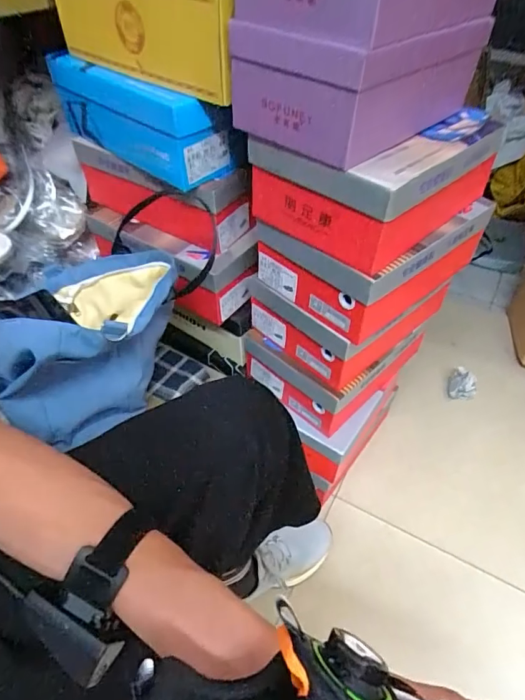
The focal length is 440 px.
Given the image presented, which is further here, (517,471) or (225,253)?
(517,471)

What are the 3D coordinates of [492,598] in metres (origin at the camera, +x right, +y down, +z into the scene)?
(0.403, 0.436, 0.774)

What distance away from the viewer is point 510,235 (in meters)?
1.627

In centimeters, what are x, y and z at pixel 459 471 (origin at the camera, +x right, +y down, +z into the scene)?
(43.1, 26.7, 96.8)

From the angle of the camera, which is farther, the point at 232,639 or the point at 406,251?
the point at 406,251

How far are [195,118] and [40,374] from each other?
37.4 centimetres

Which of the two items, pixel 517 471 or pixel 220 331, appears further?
pixel 517 471

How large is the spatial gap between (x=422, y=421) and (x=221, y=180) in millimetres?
713

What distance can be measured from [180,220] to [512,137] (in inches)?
52.63

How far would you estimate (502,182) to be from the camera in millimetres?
1597

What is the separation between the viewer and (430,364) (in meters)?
1.122

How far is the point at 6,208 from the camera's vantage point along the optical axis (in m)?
0.742

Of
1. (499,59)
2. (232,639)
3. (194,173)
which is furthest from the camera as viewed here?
(499,59)

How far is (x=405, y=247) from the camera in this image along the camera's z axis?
0.551m

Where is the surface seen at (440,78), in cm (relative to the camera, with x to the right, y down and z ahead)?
(20.1, -30.6, 50.0)

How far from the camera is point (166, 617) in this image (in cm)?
26.9

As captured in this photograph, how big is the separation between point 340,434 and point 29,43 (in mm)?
806

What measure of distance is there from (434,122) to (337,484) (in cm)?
67.5

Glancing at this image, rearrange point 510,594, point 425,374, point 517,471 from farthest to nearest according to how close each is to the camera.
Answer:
point 425,374 → point 517,471 → point 510,594

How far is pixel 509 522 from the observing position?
2.940ft

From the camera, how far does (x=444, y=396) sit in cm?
108.8

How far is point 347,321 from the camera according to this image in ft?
1.942

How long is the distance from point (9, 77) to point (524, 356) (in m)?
1.294
